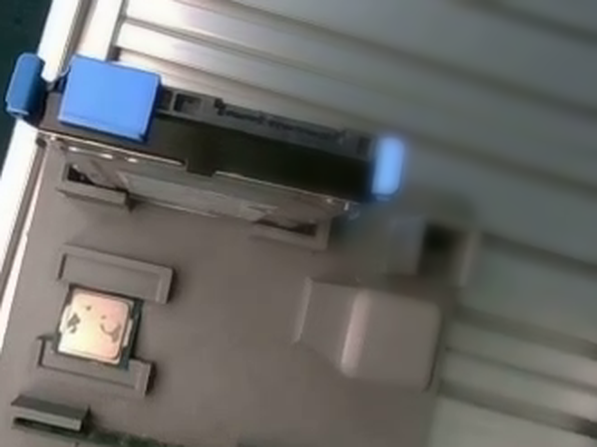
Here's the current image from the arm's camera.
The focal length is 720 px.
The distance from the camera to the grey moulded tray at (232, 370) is 358 millimetres.
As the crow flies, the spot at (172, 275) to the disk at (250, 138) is 156 millimetres.
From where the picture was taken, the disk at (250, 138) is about 215 millimetres away.
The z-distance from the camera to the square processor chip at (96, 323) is 341 millimetres.
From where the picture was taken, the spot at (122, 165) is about 233 millimetres away.
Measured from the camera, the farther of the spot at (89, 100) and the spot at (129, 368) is the spot at (129, 368).
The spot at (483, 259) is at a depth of 387 millimetres.
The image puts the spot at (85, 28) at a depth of 367 millimetres.
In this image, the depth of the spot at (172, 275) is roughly 354 millimetres.
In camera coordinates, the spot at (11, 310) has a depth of 343 millimetres.
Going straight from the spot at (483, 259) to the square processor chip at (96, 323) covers 202 millimetres.
